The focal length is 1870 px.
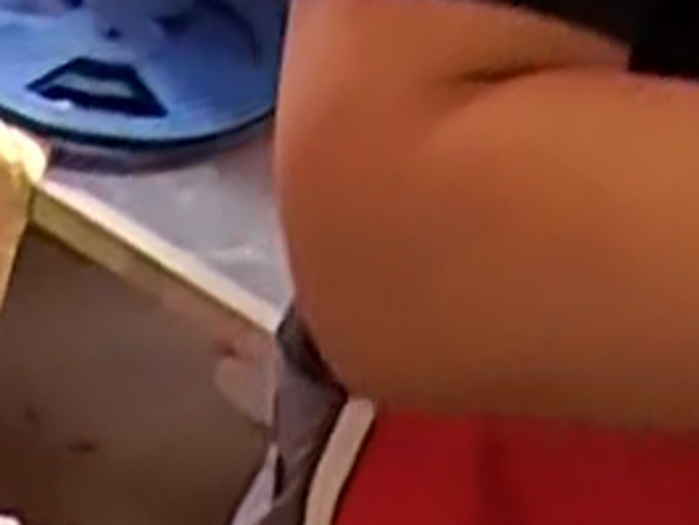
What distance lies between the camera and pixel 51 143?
1494mm

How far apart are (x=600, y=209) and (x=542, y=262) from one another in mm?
19

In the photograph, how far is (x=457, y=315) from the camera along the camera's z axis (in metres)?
0.443

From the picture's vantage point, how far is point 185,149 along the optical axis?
5.027 feet

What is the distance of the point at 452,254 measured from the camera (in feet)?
1.430

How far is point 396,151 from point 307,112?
0.033 m

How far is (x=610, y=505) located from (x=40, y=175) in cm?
88.9

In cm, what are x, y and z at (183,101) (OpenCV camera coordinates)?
(-13.8, -13.4, 156.2)

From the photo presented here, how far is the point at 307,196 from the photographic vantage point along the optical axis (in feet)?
1.541

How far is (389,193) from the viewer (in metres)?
0.445

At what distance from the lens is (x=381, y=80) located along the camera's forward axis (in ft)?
1.446

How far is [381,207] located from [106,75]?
1134mm

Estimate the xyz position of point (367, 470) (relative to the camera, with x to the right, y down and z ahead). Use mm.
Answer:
(7, 79, 721)

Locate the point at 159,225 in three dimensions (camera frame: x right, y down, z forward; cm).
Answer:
(-15.3, -3.0, 151.8)

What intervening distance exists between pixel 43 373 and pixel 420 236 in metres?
1.249

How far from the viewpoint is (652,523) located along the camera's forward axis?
0.656 meters

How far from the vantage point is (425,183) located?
43.7cm
